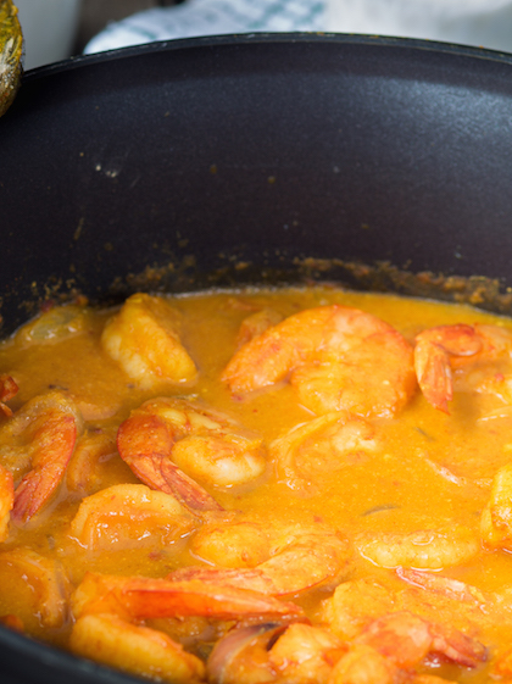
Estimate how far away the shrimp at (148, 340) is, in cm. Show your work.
Edges: (126, 300), (193, 378)
Physical span ≈ 2.8 cm
Apparent span = sqrt((193 - 126)^2 + (378 - 300)^2) = 103 px
Focal length ≈ 3120 px
Depth = focal length * physical span / apparent span = 3120 * 2.8 / 103 = 84.8 cm
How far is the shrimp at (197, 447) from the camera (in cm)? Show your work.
Edges: (132, 411), (254, 479)
Physical span ≈ 3.6 cm
Apparent span = sqrt((254 - 132)^2 + (479 - 411)^2) = 140 px
Depth = focal length * physical span / apparent span = 3120 * 3.6 / 140 = 80.2 cm
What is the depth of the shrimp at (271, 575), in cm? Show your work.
Edges: (170, 574), (335, 579)
Physical span ≈ 4.1 cm
Apparent span = sqrt((335 - 170)^2 + (579 - 574)^2) = 165 px
Depth = focal length * physical span / apparent span = 3120 * 4.1 / 165 = 77.5 cm
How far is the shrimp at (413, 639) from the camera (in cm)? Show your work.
Edges: (365, 626), (476, 665)
Physical span ≈ 2.8 cm
Apparent span = sqrt((476 - 365)^2 + (665 - 626)^2) = 118 px
Depth = focal length * physical span / apparent span = 3120 * 2.8 / 118 = 74.0 cm
